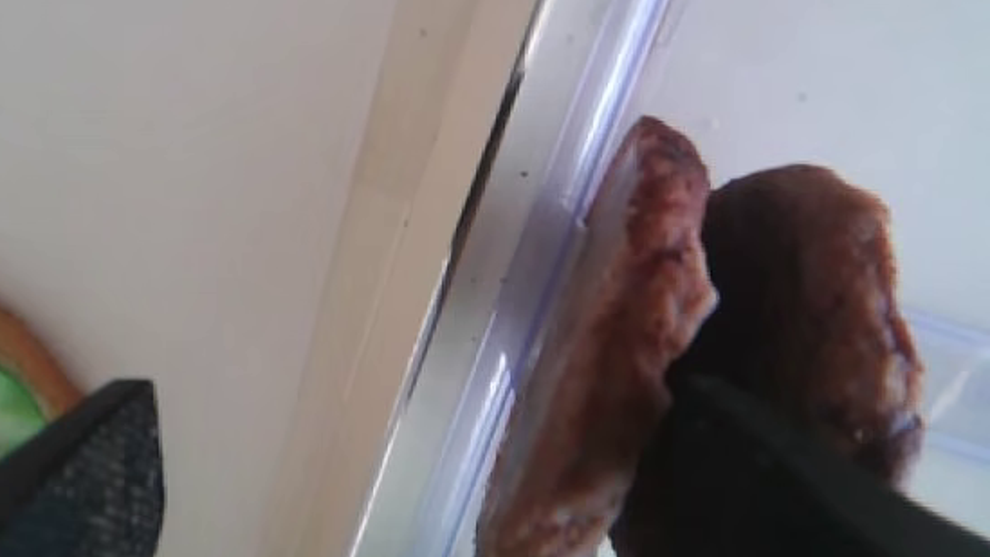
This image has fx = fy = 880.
Prompt: Relative move from jaws to the greyish-brown grainy meat patty near column 806, row 330?
[a] left: 5.8 cm, up: 1.0 cm, forward: 1.2 cm [b] right: 5.8 cm, up: 1.0 cm, forward: 1.2 cm
Response: b

